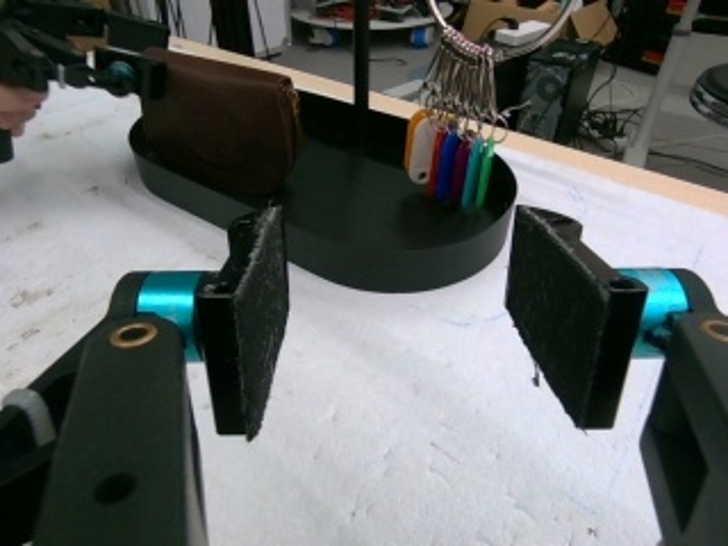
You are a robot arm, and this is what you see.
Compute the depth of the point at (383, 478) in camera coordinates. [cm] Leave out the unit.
19.2
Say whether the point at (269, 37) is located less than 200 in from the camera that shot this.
yes
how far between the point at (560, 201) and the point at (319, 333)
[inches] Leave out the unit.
8.0
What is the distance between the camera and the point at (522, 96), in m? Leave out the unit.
1.642
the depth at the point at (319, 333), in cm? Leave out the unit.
25.0
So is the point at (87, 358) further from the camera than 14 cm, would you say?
no
